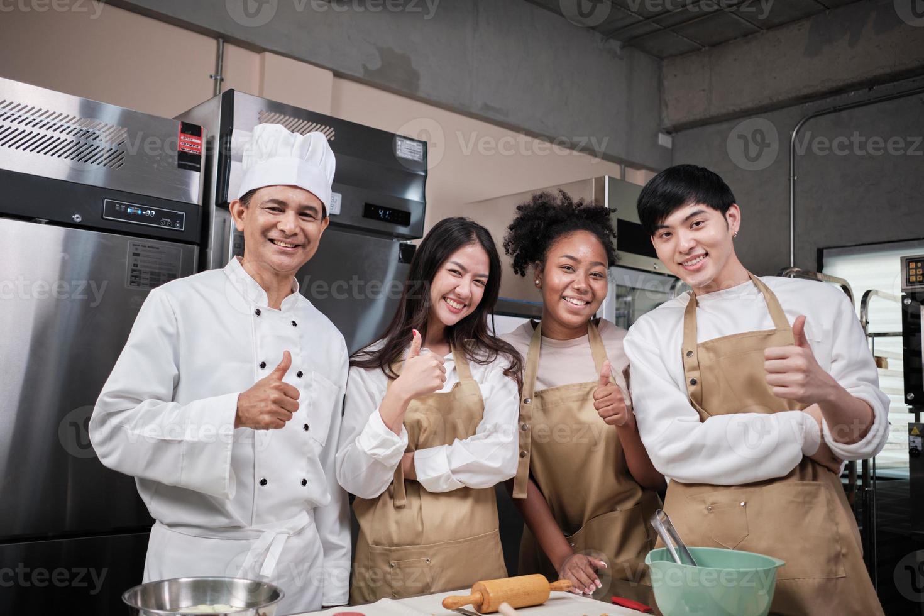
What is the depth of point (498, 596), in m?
1.309
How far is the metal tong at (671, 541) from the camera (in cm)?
132.8
